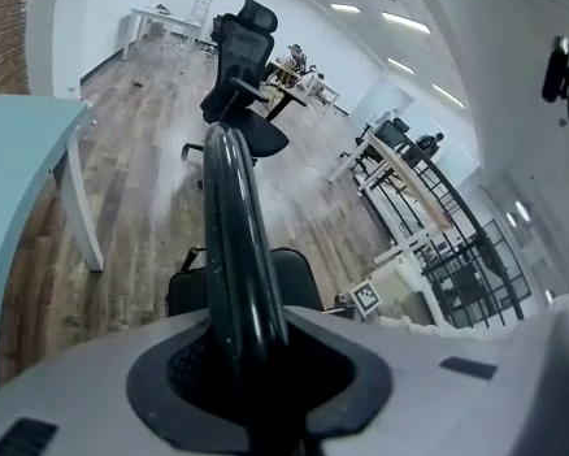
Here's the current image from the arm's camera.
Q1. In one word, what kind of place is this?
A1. Office

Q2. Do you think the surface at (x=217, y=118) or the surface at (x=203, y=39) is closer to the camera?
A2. The surface at (x=217, y=118) is closer to the camera.

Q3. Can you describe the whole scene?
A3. The camera looks at an angle across a bright indoor room with white walls and a wood-look floor. A black office chair stands beyond the dark gripper part in the foreground, with a light blue-green tabletop on the left and more tables and a black railing-like frame on the right. Long ceiling lights are on overhead.

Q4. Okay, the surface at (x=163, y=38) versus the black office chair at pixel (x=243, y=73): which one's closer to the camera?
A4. The closer one is the black office chair at pixel (x=243, y=73).

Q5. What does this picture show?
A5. A tilted wide-angle view from a gripper shows a bright room with a wood-look floor, a black office chair and several tables.

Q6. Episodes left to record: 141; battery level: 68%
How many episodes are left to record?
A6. There are 141 episodes left to record.

